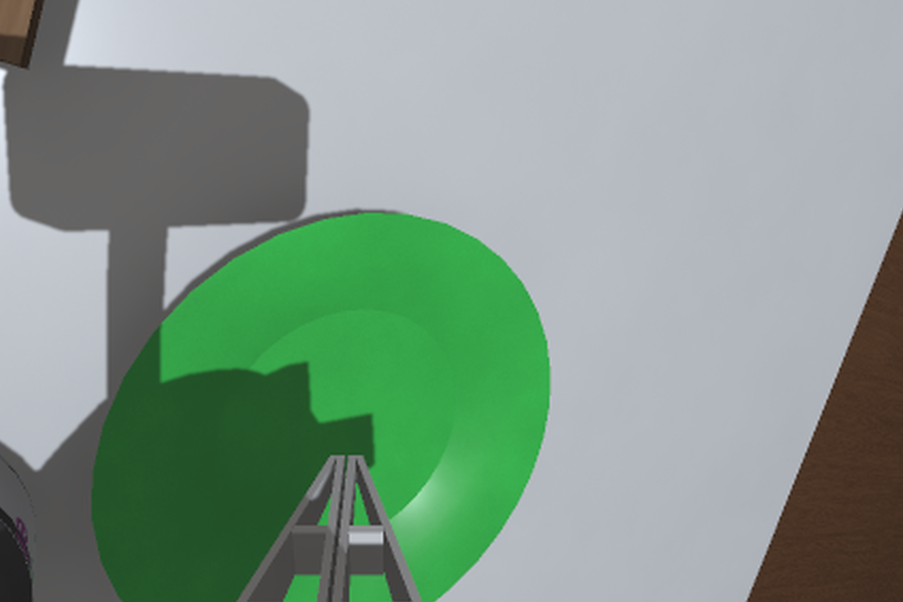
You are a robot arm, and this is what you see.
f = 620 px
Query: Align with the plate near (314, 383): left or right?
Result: I'm going with left.
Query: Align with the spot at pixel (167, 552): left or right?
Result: I'm going with left.
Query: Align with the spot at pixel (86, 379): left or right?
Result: I'm going with left.
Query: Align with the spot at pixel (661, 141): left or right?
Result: I'm going with right.
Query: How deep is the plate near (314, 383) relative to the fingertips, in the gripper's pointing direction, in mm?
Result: Estimated 66mm.
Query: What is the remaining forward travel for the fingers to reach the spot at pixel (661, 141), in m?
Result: 0.155m from the fingertips.
